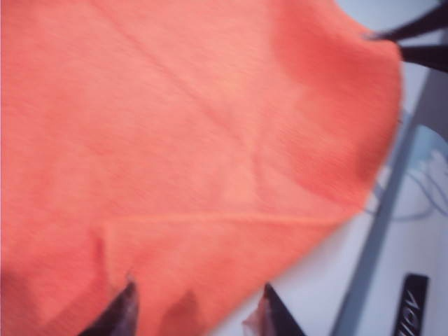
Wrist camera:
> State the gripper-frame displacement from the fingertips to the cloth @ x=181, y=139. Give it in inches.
About 0.8 inches to the left, 0.1 inches up and 4.4 inches forward.
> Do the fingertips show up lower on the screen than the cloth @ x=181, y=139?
Yes.
